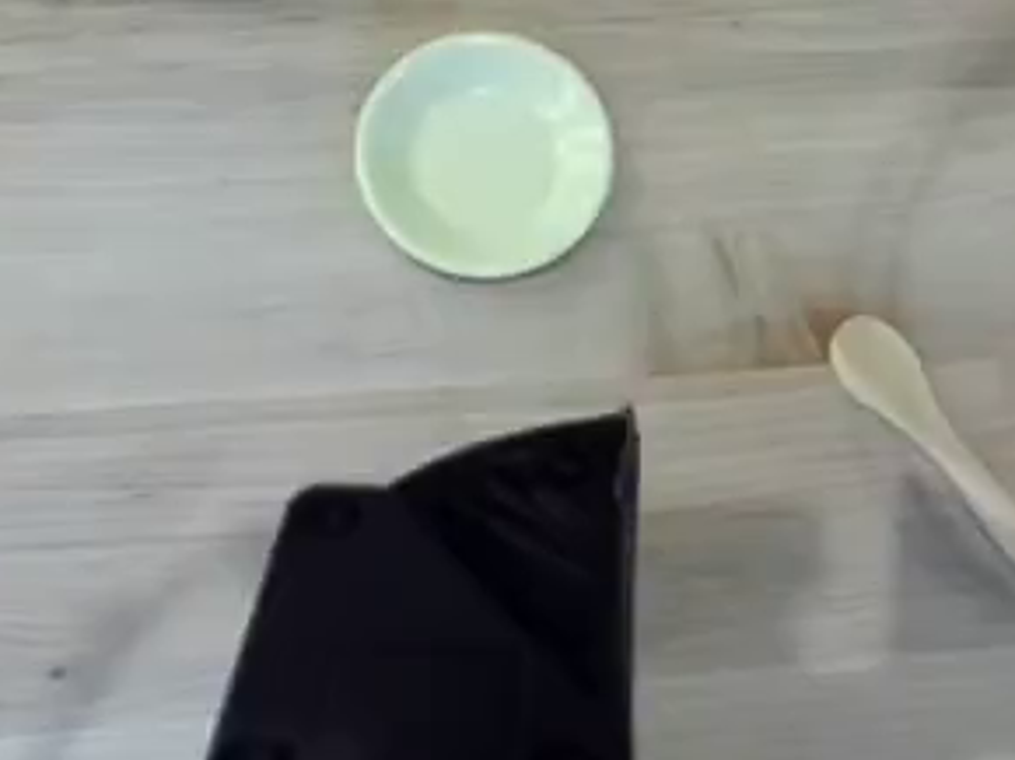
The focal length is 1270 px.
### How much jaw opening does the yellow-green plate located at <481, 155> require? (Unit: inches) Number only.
3.2

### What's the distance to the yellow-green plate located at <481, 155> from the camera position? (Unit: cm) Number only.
40.4

